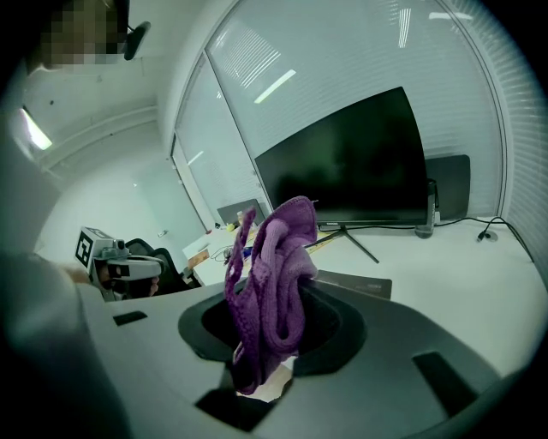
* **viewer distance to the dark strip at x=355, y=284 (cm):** 31
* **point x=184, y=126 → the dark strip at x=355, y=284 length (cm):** 211
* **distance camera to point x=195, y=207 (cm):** 241
